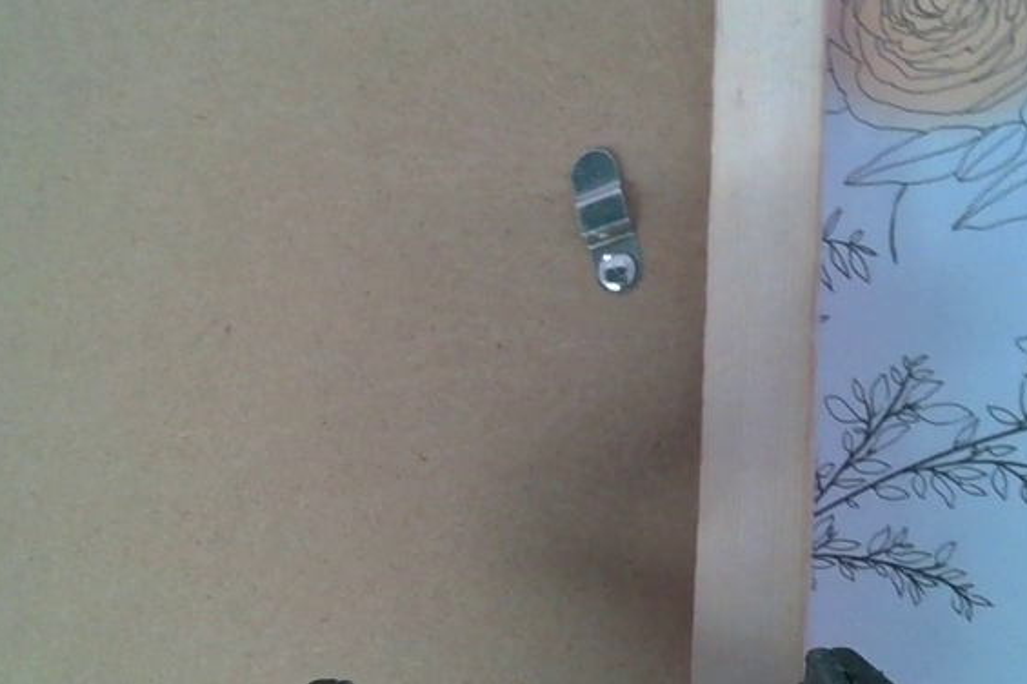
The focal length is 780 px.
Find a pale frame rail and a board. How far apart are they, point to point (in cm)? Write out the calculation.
Pale frame rail: pixel (757, 364), depth ≈ 10.7 cm
Board: pixel (211, 364), depth ≈ 16.3 cm
Gap across the image ≈ 9.8 cm
Depth gap = 16.3 - 10.7 = 5.6 cm
Distance = √(gap across the image² + depth gap²) = √(9.8² + 5.6²) = 11.3 cm
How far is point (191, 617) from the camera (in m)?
0.163
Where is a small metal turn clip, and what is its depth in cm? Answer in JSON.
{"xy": [606, 222], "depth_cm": 12.8}
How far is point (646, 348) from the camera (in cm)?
12.8
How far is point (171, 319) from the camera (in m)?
0.167
